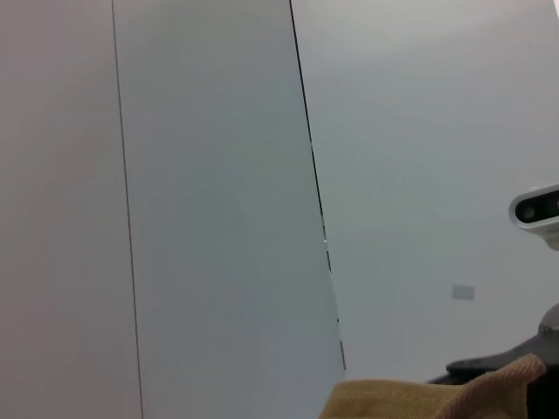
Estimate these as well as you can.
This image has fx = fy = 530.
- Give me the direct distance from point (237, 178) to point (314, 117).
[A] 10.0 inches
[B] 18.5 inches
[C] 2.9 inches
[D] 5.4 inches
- [A]
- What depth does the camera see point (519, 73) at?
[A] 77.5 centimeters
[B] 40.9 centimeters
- [A]
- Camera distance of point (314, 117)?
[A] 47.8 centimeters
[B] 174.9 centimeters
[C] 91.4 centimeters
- [C]
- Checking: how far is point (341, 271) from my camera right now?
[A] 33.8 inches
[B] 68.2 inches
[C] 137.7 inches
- [A]
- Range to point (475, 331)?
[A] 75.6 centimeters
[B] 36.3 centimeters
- [A]
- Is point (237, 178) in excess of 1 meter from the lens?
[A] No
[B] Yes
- [A]
